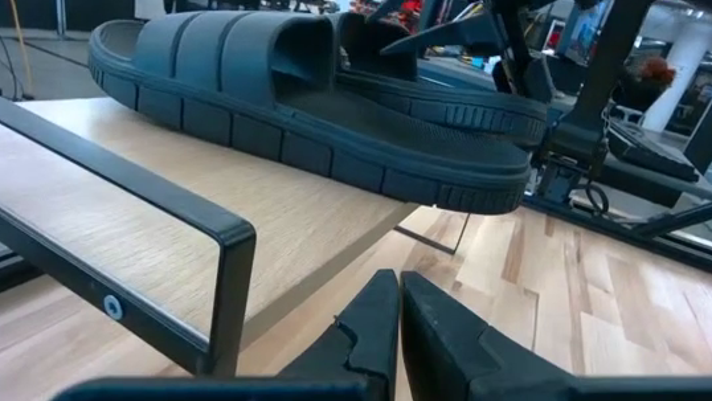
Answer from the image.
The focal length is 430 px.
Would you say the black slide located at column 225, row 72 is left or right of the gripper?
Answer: left
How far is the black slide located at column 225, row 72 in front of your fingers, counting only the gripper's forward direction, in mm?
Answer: 135
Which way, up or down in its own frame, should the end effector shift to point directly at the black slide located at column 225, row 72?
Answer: up
